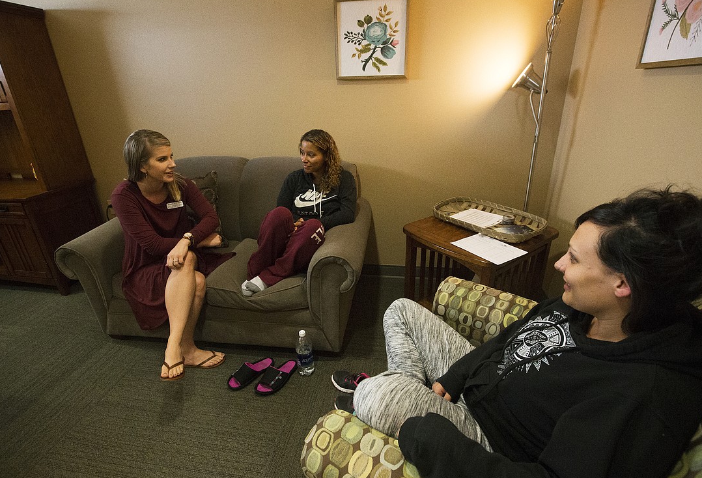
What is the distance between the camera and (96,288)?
1.88m

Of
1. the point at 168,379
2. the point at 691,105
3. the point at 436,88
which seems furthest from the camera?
the point at 436,88

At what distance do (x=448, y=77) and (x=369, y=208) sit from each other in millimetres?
930

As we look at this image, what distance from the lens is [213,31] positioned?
223 centimetres

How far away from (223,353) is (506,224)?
5.43 ft

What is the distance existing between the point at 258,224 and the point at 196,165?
0.56 m

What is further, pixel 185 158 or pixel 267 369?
pixel 185 158

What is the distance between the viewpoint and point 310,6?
6.90 feet

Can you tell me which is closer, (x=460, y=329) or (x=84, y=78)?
(x=460, y=329)

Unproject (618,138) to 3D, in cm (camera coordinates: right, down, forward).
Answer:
(121, -46, 157)

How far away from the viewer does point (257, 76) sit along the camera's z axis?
2.31 meters

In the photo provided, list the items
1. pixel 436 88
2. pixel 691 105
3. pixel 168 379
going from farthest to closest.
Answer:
pixel 436 88, pixel 168 379, pixel 691 105

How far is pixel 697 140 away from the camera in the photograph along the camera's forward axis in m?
1.16

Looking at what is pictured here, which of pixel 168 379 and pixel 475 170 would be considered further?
pixel 475 170

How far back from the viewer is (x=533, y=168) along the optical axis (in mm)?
2025

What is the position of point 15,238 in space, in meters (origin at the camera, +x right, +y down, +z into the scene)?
(-2.26, 0.00, 2.41)

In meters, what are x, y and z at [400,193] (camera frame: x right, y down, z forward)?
(0.35, -0.32, 2.48)

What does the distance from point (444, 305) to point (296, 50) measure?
1819 mm

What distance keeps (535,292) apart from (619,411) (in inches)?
60.5

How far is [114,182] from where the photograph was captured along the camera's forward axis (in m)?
2.78

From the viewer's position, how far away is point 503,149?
2250mm

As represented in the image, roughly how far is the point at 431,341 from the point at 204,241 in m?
1.37

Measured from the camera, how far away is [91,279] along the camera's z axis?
184cm
